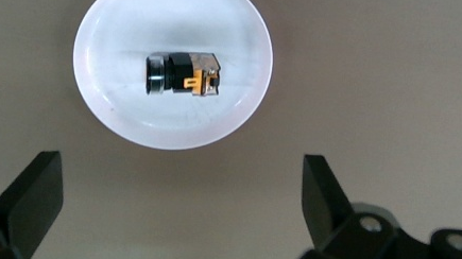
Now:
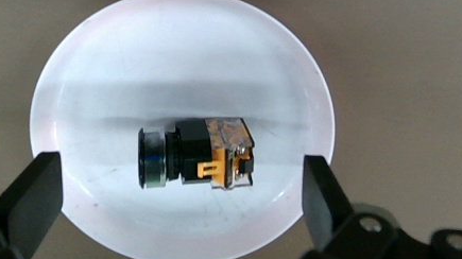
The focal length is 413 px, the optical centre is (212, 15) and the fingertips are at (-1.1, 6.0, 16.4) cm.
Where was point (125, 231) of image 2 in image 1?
[134, 127]
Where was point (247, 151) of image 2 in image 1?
[216, 72]
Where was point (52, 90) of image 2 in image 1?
[88, 31]
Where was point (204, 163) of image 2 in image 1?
[188, 79]
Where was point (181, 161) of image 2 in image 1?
[173, 78]
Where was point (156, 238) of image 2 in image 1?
[154, 132]
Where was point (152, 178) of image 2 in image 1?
[154, 88]
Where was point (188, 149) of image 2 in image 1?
[178, 70]
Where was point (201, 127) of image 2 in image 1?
[186, 58]
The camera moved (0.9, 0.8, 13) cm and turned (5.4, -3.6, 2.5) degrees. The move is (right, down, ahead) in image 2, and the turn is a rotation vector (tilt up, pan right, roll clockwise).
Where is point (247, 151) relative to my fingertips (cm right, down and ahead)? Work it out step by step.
Same point in image 1: (216, 72)
Lens distortion: small
Corrected for the turn = (216, 72) rotated by (-5.4, 3.6, -2.5) degrees = (246, 112)
Disparity in y = 112 − 151 = -39 px
Pixels from centre = 112 − 15 = 97 px
Depth = (focal length × move down − pixels from centre × move ahead) ÷ disparity = (413 × 0.8 − 97 × 13) ÷ (-39) = (330.4 − 1261) ÷ (-39) = -930.6 ÷ (-39) = 23.9 cm
Right of the camera = (x − centre x) × depth ÷ focal length = (247 − 212) × 23.9 ÷ 413 = 2.0 cm
Down from the camera = (y − centre y) × depth ÷ focal length = (151 − 15) × 23.9 ÷ 413 = 7.9 cm
From the fingertips = (right, down, depth) − fingertips = (2.0, 7.9, 23.9) − (-1.1, 6.0, 16.4) = (3.1, 1.9, 7.5) cm
Between the fingers? no
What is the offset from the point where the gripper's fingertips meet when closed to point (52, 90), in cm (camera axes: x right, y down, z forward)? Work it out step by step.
Same point in image 1: (88, 31)
Lens distortion: small
Corrected for the turn = (88, 31) rotated by (-5.4, 3.6, -2.5) degrees = (117, 74)
Disparity in x = 117 − 52 = 65 px
Pixels from centre = 117 − 212 = -95 px
Depth = (focal length × move right − pixels from centre × move ahead) ÷ disparity = (413 × 0.9 − (-95) × 13) ÷ 65 = (371.7 − (-1235)) ÷ 65 = 1606.7 ÷ 65 = 24.7 cm
Right of the camera = (x − centre x) × depth ÷ focal length = (52 − 212) × 24.7 ÷ 413 = -9.6 cm
Down from the camera = (y − centre y) × depth ÷ focal length = (90 − 15) × 24.7 ÷ 413 = 4.5 cm
From the fingertips = (right, down, depth) − fingertips = (-9.6, 4.5, 24.7) − (-1.1, 6.0, 16.4) = (-8.5, -1.5, 8.3) cm
Between the fingers? no
